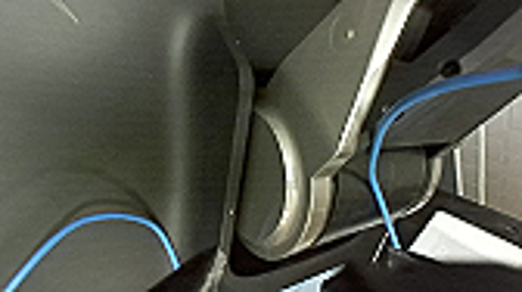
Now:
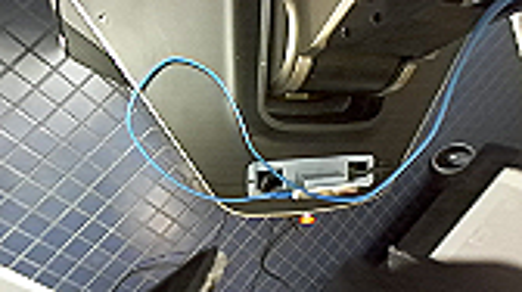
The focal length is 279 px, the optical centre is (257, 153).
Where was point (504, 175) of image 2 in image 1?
[437, 219]
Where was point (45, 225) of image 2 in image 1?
out of view
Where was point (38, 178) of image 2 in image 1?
out of view
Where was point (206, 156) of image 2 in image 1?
out of view
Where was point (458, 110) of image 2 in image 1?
hidden
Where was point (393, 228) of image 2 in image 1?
hidden
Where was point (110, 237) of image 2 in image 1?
out of view
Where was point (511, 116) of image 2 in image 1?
hidden
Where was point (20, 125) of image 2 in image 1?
out of view
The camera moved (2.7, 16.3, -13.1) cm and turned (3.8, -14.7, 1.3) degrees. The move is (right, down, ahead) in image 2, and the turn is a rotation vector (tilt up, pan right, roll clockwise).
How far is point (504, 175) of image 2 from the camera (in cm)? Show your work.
Match in image 1: (437, 219)
Lens distortion: small
With the camera's turn undone = (437, 219) rotated by (-3.8, 14.7, -1.3) degrees = (570, 252)
Parallax in y = 252 − 175 = 77 px
Pixels from centre = 252 − 153 = 99 px
Depth = (focal length × move down − pixels from centre × move ahead) ÷ parallax = (279 × 16.3 − 99 × (-13.1)) ÷ 77 = (4547.7 − (-1296.9)) ÷ 77 = 5844.6 ÷ 77 = 75.9 cm
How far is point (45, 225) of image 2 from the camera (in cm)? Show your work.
Match in image 1: out of view, so can't triangulate
Depth ≈ 61.6 cm
